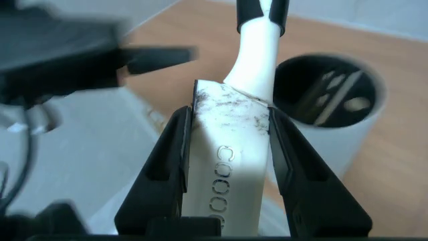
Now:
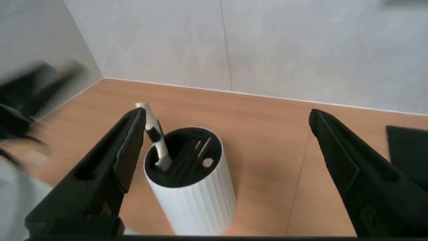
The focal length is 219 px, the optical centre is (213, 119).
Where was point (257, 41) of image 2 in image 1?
out of view
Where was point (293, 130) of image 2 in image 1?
out of view
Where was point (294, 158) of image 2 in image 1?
out of view
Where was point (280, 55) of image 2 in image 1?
out of view
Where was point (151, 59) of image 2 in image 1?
out of view
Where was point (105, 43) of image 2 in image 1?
out of view
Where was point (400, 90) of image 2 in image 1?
out of view
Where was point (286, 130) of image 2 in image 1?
out of view
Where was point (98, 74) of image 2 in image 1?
out of view
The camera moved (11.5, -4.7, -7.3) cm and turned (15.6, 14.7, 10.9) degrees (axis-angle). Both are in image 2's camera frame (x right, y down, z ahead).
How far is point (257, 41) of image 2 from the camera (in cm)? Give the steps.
In image 1: out of view, so can't triangulate
Depth ≈ 69.3 cm
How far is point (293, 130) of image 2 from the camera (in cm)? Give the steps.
In image 1: out of view, so can't triangulate
Depth ≈ 66.2 cm
